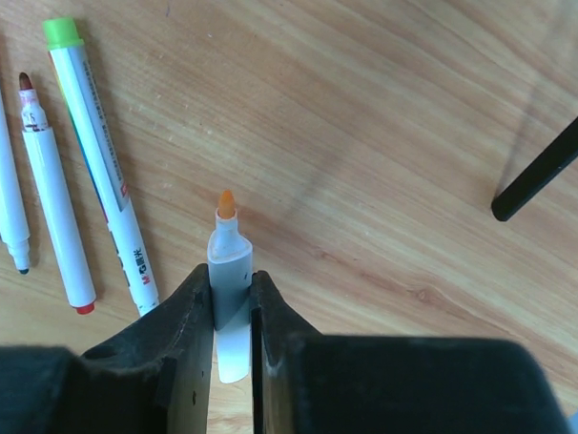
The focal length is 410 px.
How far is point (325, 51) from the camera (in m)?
0.134
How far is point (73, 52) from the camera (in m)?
0.117
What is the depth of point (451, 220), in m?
0.170
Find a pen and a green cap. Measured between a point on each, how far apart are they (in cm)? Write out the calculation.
Pen: at (37, 133), depth ≈ 12.7 cm
Green cap: at (63, 37), depth ≈ 11.6 cm
Difference in the image plane ≈ 2.8 cm
Depth difference = 12.7 - 11.6 = 1.1 cm
Total distance = sqrt(difference in the image plane^2 + depth difference^2) = sqrt(2.8^2 + 1.1^2) = 3.0 cm
